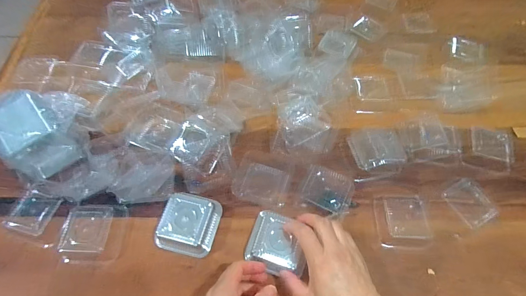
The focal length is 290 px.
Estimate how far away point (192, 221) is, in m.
0.412
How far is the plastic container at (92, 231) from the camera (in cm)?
42.7
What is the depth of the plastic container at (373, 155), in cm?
48.9
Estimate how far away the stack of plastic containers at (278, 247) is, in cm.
41.1
